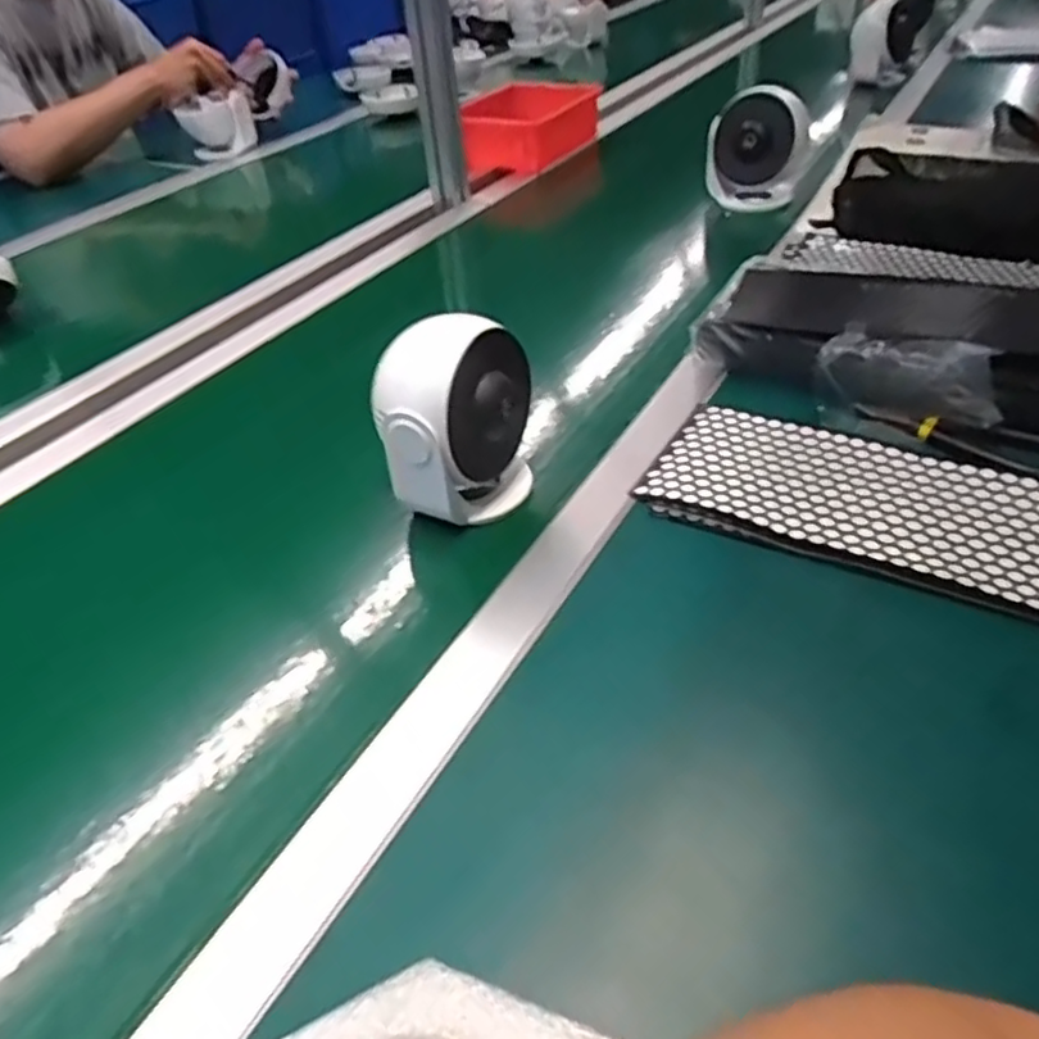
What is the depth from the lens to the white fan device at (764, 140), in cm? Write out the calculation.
Edges: (758, 84), (757, 213)
Actual span parallel to the image plane ≈ 16.3 cm
Span in pixels = √((758 - 757)² + (213 - 84)²) = 129 px
Focal length ≈ 800 px
Distance = focal length × actual span / span in pixels = 800 × 16.3 / 129 = 101.1 cm
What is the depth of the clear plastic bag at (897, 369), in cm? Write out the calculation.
Edges: (815, 359), (994, 390)
Actual span parallel to the image plane ≈ 13.7 cm
Span in pixels = √((994 - 815)² + (390 - 359)²) = 182 px
Distance = focal length × actual span / span in pixels = 800 × 13.7 / 182 = 60.2 cm
